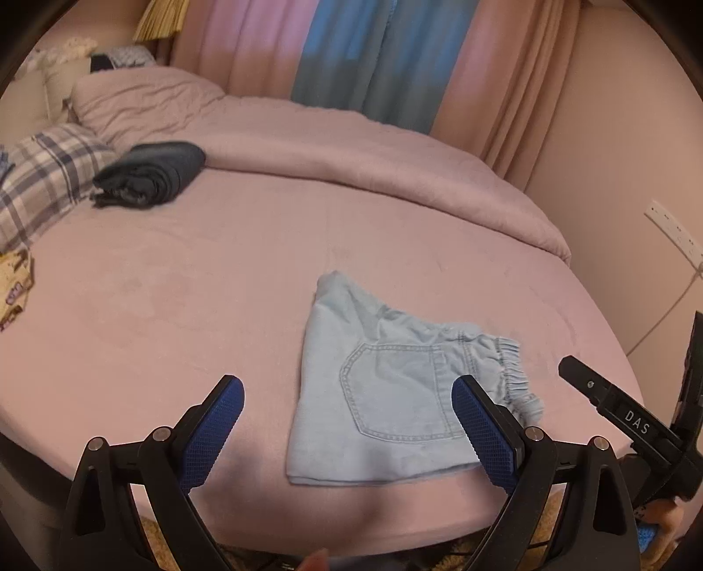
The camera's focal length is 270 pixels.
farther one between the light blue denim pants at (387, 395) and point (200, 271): point (200, 271)
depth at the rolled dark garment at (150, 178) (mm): 364
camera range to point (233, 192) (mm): 491
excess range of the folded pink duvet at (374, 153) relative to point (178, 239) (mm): 306
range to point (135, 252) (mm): 307
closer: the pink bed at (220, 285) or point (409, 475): point (409, 475)
